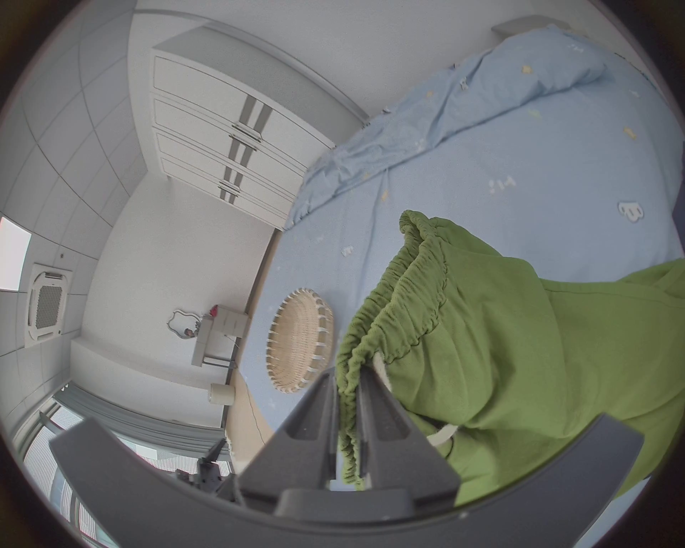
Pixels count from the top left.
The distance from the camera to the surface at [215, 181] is 156 centimeters.
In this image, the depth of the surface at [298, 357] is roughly 49 centimeters.
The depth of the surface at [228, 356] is 283 centimeters.
